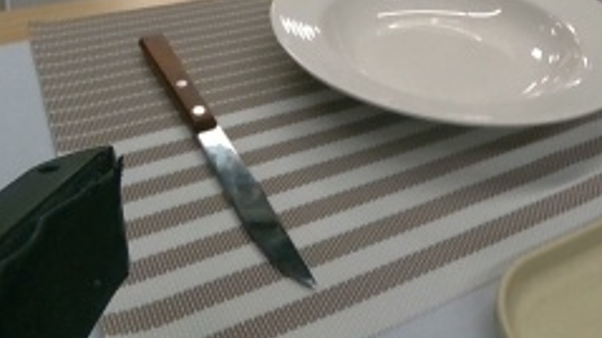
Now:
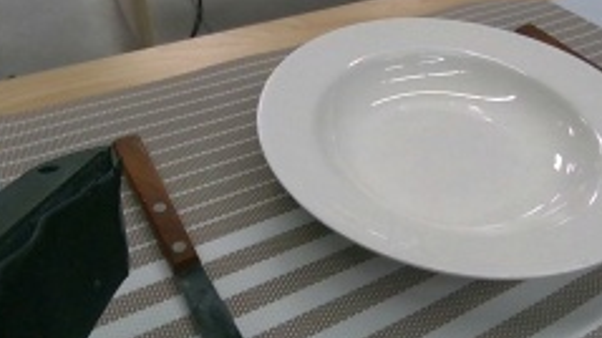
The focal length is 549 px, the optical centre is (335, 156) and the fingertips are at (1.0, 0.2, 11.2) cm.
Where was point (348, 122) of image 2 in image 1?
[352, 28]
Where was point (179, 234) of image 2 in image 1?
[199, 101]
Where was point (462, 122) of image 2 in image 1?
[454, 32]
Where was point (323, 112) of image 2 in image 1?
[331, 16]
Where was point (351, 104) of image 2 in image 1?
[354, 16]
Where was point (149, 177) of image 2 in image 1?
[173, 64]
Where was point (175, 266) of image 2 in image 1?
[194, 126]
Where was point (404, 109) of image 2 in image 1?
[402, 22]
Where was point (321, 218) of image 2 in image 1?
[330, 83]
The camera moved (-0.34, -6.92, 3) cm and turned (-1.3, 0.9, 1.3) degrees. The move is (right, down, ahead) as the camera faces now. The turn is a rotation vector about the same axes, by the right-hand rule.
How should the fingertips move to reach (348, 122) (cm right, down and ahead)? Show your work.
In image 1: (352, 28)
Lens distortion: small
Corrected for the turn = (352, 28) rotated by (1.3, -0.9, -1.3) degrees = (340, 15)
Shift in y = 15 - 122 = -107 px
Pixels from centre = 15 - 156 = -141 px
Depth = (focal length * move down - pixels from centre * move ahead) / shift = (549 * (-6.92) - (-141) * 3) / (-107) = (-3799.08 - (-423)) / (-107) = -3376.08 / (-107) = 31.6 cm
Right of the camera = (x - centre x) * depth / focal length = (348 - 335) * 31.6 / 549 = 0.7 cm
Down from the camera = (y - centre y) * depth / focal length = (122 - 156) * 31.6 / 549 = -2.0 cm
Offset = (right, down, depth) - fingertips = (0.7, -2.0, 31.6) - (1.0, 0.2, 11.2) = (-0.3, -2.2, 20.4) cm
If I closed now, would that point be between the fingertips? no
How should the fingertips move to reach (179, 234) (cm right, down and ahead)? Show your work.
In image 1: (199, 101)
Lens distortion: small
Corrected for the turn = (199, 101) rotated by (1.3, -0.9, -1.3) degrees = (188, 91)
Shift in y = 91 - 234 = -143 px
Pixels from centre = 91 - 156 = -65 px
Depth = (focal length * move down - pixels from centre * move ahead) / shift = (549 * (-6.92) - (-65) * 3) / (-143) = (-3799.08 - (-195)) / (-143) = -3604.08 / (-143) = 25.2 cm
Right of the camera = (x - centre x) * depth / focal length = (179 - 335) * 25.2 / 549 = -7.2 cm
Down from the camera = (y - centre y) * depth / focal length = (234 - 156) * 25.2 / 549 = 3.6 cm
Offset = (right, down, depth) - fingertips = (-7.2, 3.6, 25.2) - (1.0, 0.2, 11.2) = (-8.2, 3.4, 14.0) cm
If I closed now, would that point be between the fingertips? no
